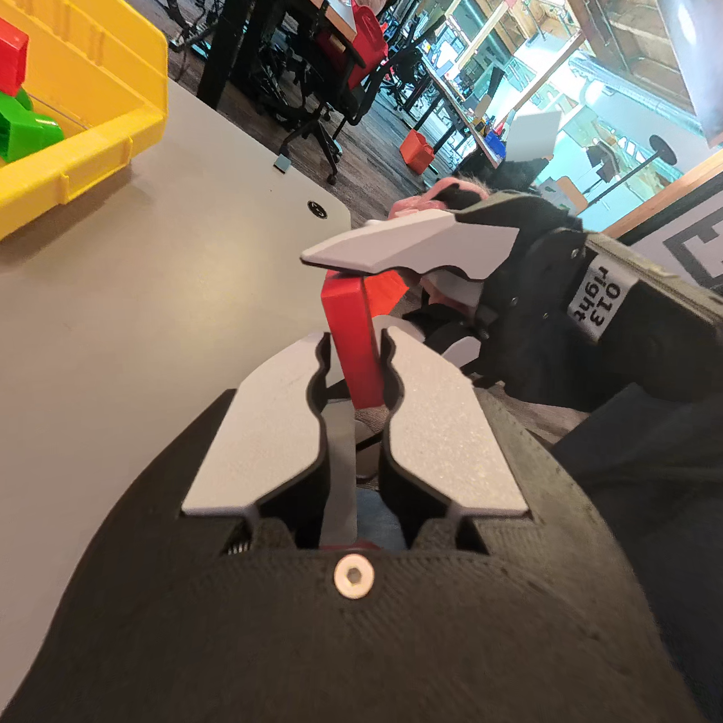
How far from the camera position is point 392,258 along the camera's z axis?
12.4 cm

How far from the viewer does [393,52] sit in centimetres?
386.7

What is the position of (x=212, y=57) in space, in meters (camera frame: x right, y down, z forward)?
(-0.578, -1.174, 1.195)

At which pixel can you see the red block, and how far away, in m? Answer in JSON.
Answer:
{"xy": [353, 348], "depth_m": 0.132}

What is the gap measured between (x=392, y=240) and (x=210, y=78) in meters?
1.688

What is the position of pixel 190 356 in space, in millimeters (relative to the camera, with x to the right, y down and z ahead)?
(-131, -4, 239)

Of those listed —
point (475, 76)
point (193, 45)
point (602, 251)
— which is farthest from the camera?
point (475, 76)

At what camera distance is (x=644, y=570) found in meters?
0.211

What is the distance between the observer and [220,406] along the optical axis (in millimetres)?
86

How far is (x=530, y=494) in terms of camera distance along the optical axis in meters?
0.066

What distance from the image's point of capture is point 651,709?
4.1cm

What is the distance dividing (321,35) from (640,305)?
2288 mm

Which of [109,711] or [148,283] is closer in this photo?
[109,711]

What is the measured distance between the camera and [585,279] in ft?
0.596

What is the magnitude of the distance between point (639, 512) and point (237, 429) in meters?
0.295

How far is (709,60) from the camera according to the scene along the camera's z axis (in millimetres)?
3196

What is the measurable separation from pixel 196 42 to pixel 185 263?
8.657 ft

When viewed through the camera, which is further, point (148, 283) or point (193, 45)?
point (193, 45)
